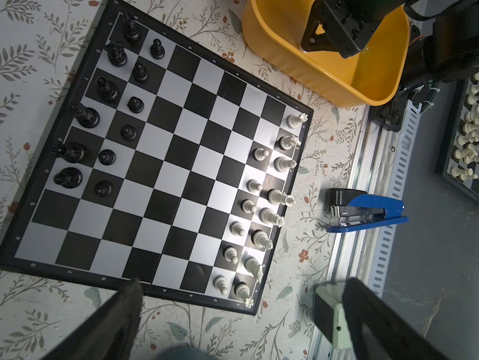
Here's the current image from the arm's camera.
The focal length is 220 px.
Would a gripper nudging the board at [154, 233] straight to the image's closest side edge push it left or right? Answer in JSON.
Answer: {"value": "left"}
Suppose you stand behind the camera facing the same way. Which shoulder, right or left, is the floral cloth at [13, 23] closer to? Answer in JSON.
Answer: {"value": "left"}
Cutting the print down the middle and keeping only the right piece, would you still have most of the blue stapler? Answer in JSON.
Answer: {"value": "yes"}
